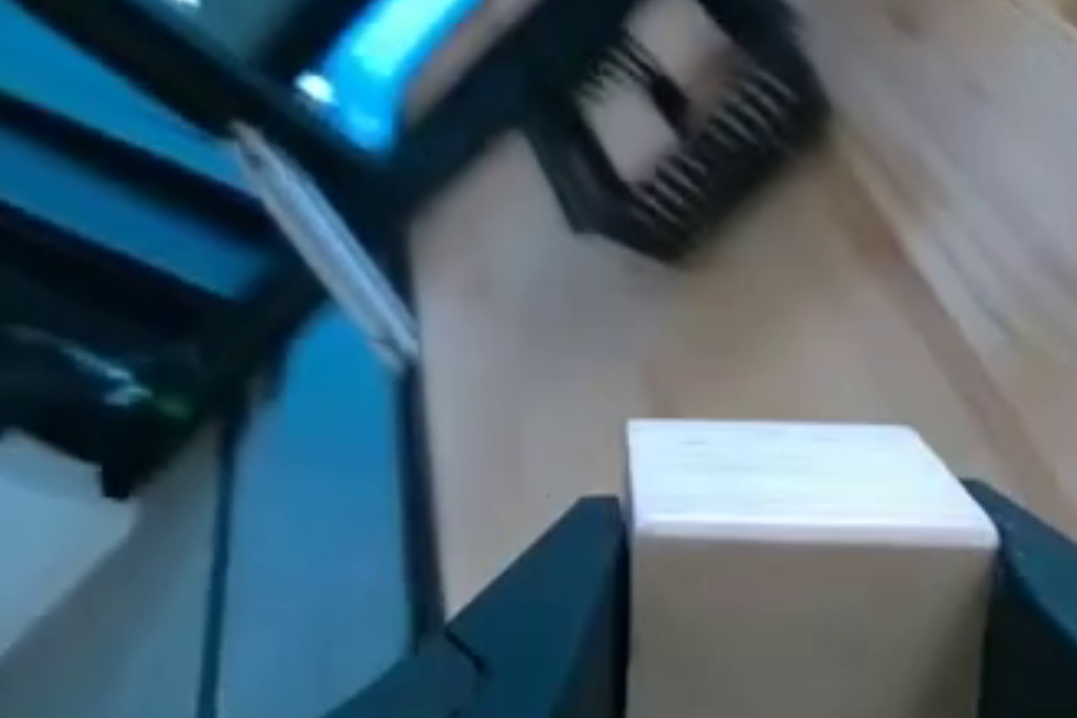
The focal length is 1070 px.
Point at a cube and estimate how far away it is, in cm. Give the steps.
Pixel: (811, 551)
Edges: (633, 624), (982, 630)
Span in pixels = √((982 − 633)² + (630 − 624)²) = 349 px
True span ≈ 2.9 cm
Depth = focal length × true span ÷ span in pixels = 1070 × 2.9 ÷ 349 = 8.9 cm
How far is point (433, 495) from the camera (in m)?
0.477
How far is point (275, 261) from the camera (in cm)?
69.6
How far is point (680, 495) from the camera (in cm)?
9.3
